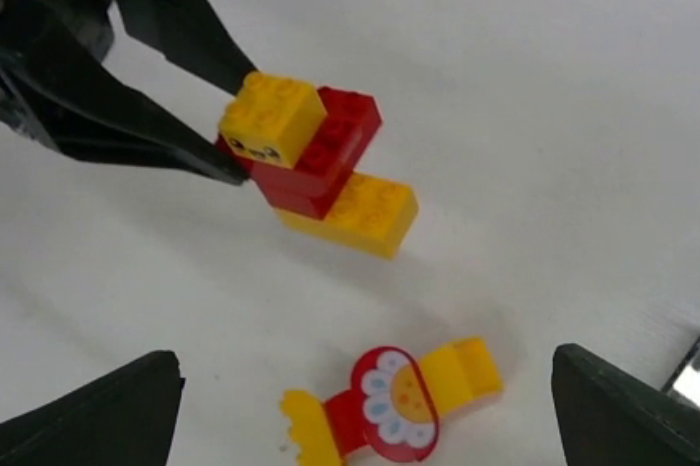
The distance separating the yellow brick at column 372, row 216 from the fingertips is 15 centimeters.
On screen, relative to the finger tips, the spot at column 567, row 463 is lower.
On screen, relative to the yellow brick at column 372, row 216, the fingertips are lower.
